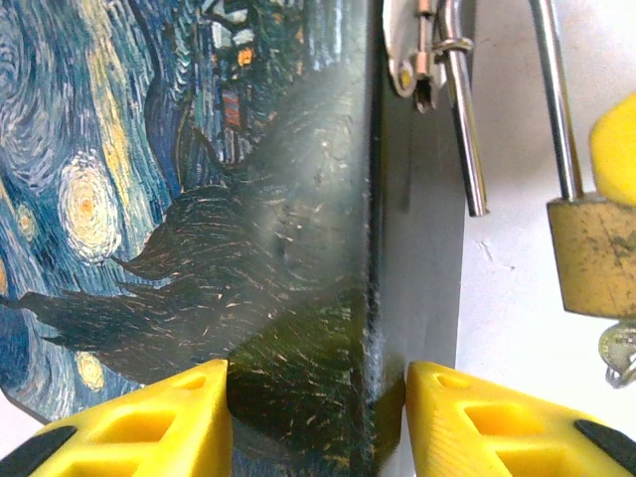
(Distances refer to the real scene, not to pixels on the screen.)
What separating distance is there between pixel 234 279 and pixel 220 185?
0.065 ft

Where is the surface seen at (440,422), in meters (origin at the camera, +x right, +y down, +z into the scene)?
(0.021, 0.032, 0.068)

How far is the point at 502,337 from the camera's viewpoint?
138 millimetres

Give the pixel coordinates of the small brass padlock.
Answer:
(596,254)

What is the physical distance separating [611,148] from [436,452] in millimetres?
65

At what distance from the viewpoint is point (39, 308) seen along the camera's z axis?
136 mm

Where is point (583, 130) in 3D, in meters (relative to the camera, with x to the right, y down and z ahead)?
(0.080, -0.032, 0.116)

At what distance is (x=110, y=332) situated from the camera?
11.4cm

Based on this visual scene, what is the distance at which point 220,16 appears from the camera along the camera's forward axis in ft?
0.236

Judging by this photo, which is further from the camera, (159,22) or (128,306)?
(128,306)

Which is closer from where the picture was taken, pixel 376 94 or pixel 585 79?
pixel 376 94

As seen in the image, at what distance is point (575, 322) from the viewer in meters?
0.125

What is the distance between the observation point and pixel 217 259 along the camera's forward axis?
0.084 metres

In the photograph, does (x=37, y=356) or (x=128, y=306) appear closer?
(x=128, y=306)

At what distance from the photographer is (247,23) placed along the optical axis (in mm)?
69

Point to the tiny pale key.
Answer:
(616, 354)

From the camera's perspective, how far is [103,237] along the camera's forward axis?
4.20 inches

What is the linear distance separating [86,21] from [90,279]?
0.069 metres

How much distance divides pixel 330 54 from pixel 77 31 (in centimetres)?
7.1
